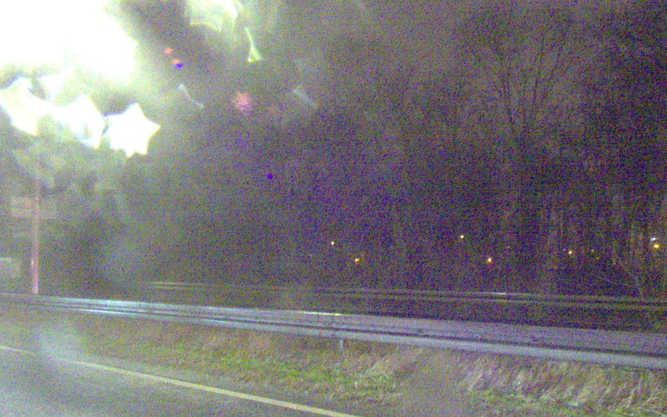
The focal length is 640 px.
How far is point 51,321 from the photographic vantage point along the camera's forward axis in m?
12.8

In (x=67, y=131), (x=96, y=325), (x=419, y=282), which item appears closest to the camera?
(x=96, y=325)

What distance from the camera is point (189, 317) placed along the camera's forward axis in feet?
31.6

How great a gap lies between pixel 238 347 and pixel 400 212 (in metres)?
17.1

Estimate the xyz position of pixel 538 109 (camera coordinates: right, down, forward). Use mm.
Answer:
(13356, -6189, 41930)

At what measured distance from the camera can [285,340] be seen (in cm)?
891

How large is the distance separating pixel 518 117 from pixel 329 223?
18.4 m

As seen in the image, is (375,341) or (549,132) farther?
(549,132)

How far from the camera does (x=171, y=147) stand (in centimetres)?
4056

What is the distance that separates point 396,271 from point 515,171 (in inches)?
1066

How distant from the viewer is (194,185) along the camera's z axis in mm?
48142

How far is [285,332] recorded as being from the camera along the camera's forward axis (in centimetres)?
830

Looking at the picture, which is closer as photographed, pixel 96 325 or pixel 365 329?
pixel 365 329

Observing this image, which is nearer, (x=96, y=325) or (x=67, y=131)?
(x=96, y=325)

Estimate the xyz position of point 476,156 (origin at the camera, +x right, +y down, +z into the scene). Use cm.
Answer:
(943, -331, 4236)

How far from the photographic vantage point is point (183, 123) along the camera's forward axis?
40302 mm

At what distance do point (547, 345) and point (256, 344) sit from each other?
396 cm

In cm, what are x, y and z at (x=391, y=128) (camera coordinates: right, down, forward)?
(217, -288, 2389)

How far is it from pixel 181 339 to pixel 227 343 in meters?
1.09

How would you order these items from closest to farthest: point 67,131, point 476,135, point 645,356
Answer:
point 645,356 → point 67,131 → point 476,135

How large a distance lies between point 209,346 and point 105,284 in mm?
29720

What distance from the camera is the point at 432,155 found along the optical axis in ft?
84.8

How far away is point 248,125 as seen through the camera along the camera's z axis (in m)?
47.1
